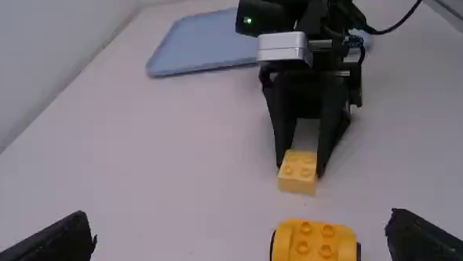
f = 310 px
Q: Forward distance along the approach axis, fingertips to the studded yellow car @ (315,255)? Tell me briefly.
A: Approx. 7.8 centimeters.
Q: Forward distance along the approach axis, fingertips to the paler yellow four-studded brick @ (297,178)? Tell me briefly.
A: Approx. 15.2 centimeters.
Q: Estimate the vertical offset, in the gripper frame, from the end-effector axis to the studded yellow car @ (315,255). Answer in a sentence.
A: The studded yellow car @ (315,255) is 10.7 centimeters down.
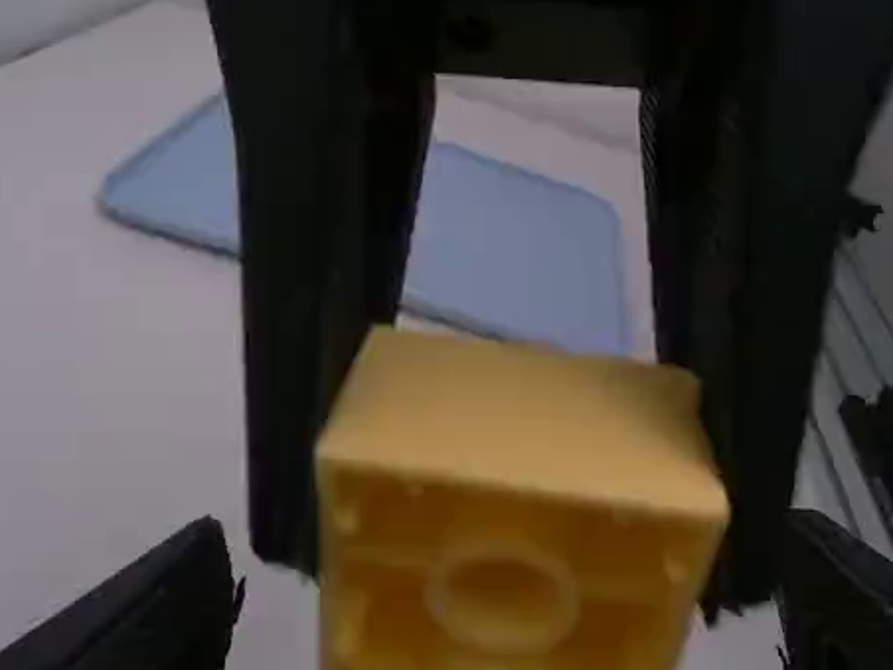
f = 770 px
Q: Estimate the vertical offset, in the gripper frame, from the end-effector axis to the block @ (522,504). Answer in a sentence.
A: The block @ (522,504) is 3.1 centimeters up.
